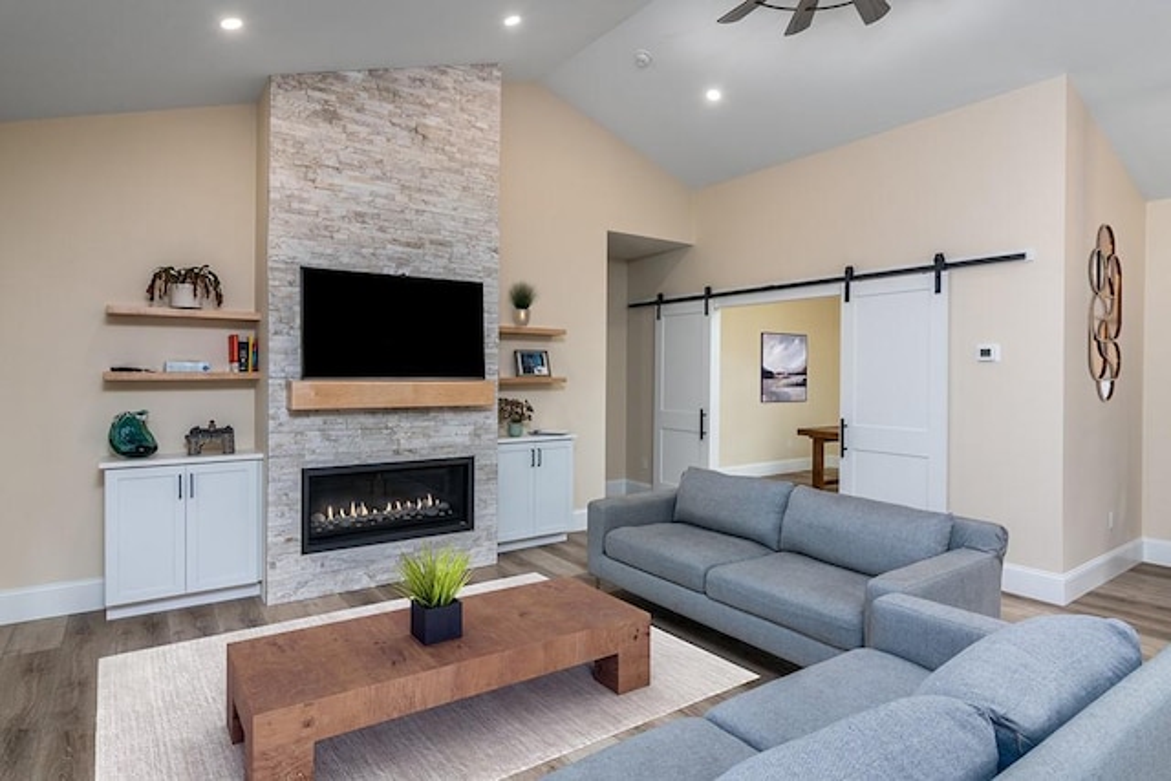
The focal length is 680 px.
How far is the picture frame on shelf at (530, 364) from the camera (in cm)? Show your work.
Edges: (514, 363), (551, 363)
Actual size ≈ 31.7 cm
Size in the image = 551 − 514 = 37 px
Distance from the camera = focal length × actual size ÷ size in the image = 680 × 31.7 ÷ 37 = 582.6 cm
